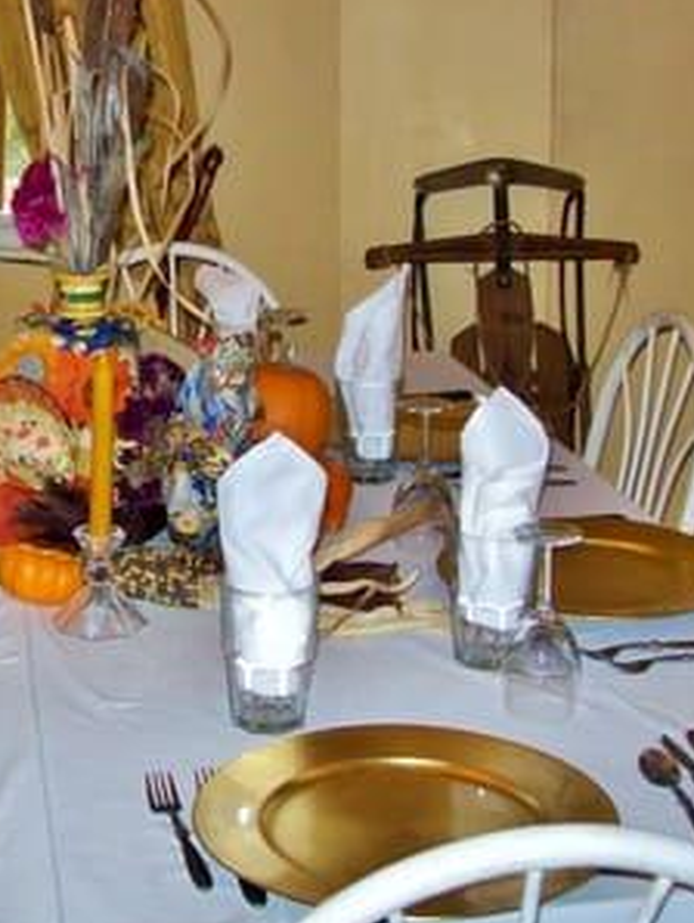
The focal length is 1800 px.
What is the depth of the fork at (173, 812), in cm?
143.8
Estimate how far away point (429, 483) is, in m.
2.04
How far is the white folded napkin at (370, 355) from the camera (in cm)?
235.4
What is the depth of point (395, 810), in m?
1.43
